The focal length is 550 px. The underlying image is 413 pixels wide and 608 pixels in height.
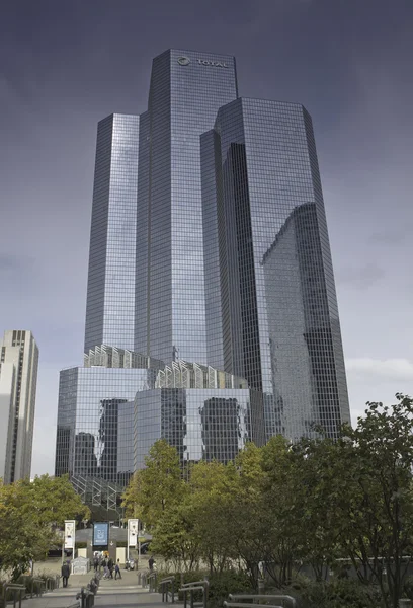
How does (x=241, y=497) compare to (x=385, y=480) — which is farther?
(x=241, y=497)

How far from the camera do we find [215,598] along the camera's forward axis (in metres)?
22.5

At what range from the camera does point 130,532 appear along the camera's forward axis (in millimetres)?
56031

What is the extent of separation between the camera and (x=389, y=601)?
606 inches

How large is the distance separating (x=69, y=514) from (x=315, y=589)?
62.4 metres

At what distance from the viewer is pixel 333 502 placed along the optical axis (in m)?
14.9

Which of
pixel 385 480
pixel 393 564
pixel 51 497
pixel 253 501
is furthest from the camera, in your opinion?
pixel 51 497

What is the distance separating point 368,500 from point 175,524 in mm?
24551

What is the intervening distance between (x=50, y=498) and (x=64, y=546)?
46.9 ft

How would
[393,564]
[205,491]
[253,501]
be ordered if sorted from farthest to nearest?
[205,491] → [253,501] → [393,564]

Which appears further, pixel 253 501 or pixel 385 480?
pixel 253 501

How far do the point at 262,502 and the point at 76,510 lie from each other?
56.9 meters

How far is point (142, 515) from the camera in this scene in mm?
63500

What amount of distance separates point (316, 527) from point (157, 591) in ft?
70.8

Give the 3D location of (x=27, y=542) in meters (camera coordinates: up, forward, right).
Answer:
(-11.84, 27.42, -8.87)

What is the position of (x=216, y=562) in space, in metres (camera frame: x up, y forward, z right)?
(-19.00, 40.56, 0.71)

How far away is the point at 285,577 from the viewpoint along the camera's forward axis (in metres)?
24.6

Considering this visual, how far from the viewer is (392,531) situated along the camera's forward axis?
15.5 meters

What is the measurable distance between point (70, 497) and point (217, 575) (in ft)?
180

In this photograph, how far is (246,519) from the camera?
82.0 ft

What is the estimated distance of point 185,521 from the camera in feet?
121

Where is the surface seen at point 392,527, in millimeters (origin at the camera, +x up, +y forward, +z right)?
(-6131, 15164, 5102)

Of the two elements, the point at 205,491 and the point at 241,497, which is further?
the point at 205,491
